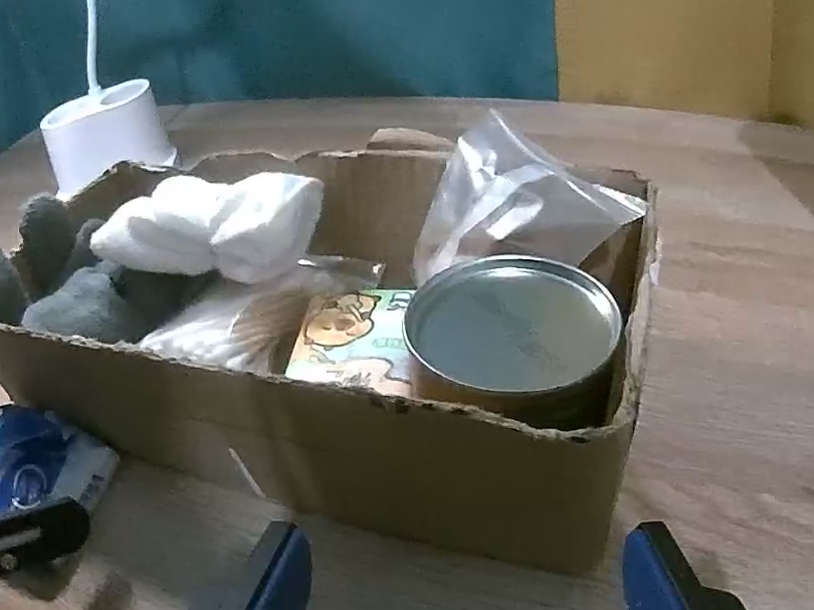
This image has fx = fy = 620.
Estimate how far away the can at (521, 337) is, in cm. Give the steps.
Physical span ≈ 5.3 cm
Edge pixels: (407, 311), (612, 359)
Apparent span = √((612 - 407)² + (359 - 311)²) = 211 px
Depth = focal length · physical span / apparent span = 620 · 5.3 / 211 = 15.6 cm
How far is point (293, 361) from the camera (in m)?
0.209
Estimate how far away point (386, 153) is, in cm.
22.8
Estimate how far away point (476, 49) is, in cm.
43.9
